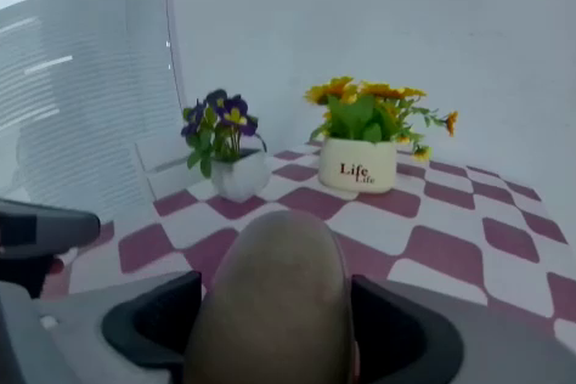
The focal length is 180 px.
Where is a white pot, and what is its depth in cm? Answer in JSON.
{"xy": [361, 153], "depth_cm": 22.6}
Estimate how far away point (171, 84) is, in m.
0.584
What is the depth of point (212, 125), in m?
0.193
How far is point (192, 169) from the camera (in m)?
0.671
